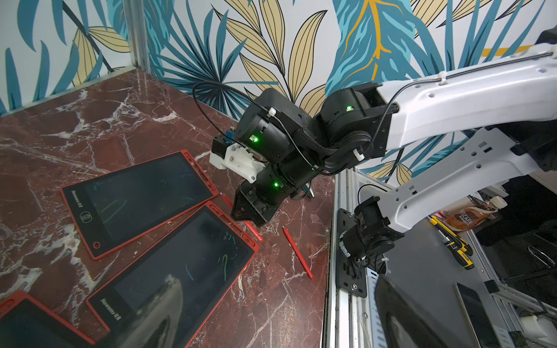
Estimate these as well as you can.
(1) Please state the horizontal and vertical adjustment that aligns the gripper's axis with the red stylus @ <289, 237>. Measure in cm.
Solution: right: 2.5, down: 23.2
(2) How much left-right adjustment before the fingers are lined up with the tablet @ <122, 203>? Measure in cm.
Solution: left: 28.3
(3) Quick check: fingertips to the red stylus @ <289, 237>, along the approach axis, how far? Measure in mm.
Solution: 269
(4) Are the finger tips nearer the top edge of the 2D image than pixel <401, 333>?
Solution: yes
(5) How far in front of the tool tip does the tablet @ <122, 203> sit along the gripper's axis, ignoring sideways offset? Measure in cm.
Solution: 23.1
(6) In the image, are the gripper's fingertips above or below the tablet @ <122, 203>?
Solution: below
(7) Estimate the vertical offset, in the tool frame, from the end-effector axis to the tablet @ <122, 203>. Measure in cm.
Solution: down: 11.9
